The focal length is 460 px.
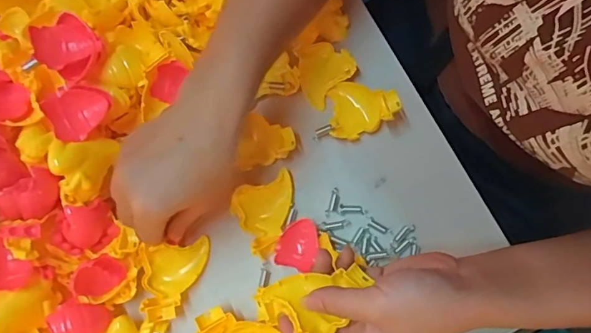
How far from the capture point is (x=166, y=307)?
392 mm

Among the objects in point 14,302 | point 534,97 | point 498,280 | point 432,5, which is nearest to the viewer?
point 498,280

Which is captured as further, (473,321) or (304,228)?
(304,228)

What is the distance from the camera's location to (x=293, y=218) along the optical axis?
410 millimetres

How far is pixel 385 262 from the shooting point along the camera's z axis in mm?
394

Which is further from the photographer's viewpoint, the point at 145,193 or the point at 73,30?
the point at 73,30

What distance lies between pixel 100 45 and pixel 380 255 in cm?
28.9

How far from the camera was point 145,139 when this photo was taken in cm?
31.8

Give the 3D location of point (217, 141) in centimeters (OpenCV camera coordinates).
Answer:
(-5.3, -1.7, 32.0)

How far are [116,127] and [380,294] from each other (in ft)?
0.897

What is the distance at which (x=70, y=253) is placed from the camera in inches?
14.85

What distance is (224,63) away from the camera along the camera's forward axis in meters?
0.324

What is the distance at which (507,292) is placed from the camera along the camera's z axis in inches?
11.16

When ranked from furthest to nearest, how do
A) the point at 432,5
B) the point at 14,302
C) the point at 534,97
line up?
the point at 432,5, the point at 14,302, the point at 534,97

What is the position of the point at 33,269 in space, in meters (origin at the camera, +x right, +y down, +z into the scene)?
(-0.202, 0.080, 0.362)

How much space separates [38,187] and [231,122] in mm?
164

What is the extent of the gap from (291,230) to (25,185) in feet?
0.685

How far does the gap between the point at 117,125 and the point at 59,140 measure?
0.198ft

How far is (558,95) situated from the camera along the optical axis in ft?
0.954

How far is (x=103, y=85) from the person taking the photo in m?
0.390

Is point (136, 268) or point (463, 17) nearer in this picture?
point (463, 17)

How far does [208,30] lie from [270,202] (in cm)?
17.7

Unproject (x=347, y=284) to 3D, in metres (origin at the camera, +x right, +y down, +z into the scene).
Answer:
(0.038, 0.085, 0.324)
